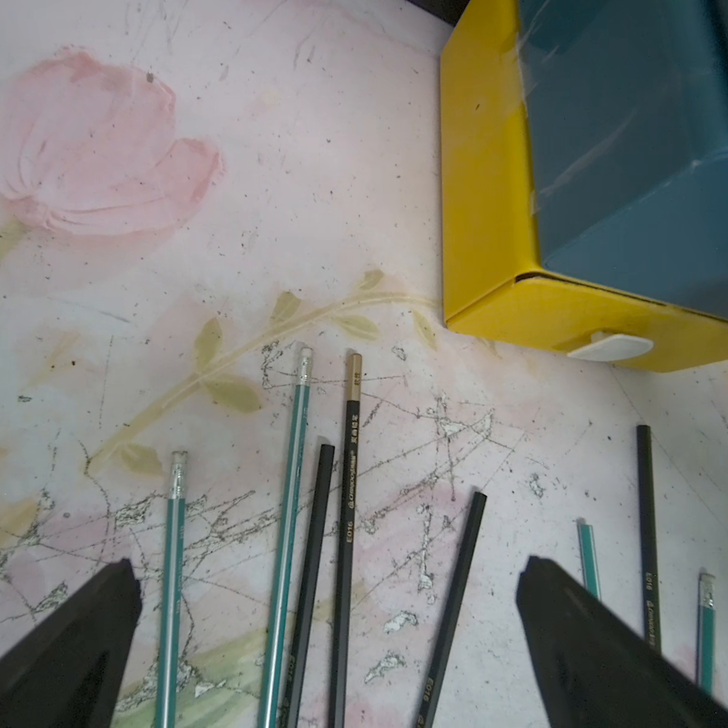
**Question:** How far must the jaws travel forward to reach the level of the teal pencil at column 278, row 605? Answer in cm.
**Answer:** around 5.4cm

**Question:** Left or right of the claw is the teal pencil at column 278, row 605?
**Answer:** left

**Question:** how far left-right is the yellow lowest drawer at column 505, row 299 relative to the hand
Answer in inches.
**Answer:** right: 3.5in

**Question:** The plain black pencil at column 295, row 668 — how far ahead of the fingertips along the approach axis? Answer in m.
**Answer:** around 0.039m

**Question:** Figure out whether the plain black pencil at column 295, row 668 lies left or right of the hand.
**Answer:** left

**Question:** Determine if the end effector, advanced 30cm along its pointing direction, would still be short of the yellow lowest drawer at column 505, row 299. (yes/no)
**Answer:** no

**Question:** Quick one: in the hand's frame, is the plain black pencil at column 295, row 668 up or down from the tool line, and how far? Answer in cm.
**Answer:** down: 10.7cm

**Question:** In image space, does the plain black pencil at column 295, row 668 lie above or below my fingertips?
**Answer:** below

